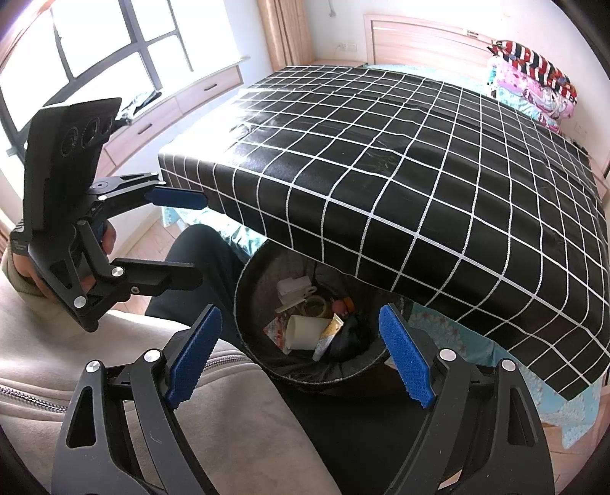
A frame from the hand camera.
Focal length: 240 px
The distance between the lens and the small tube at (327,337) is 35.9 cm.
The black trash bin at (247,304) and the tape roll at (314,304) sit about 13.2 cm from each other.
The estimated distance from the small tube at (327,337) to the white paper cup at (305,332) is 3.7 cm.
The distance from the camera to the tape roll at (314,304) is 42.0 cm.
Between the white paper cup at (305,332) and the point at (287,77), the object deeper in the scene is the point at (287,77).
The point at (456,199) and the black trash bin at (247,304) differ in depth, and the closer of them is the point at (456,199).
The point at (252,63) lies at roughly 138.5 cm from the camera.
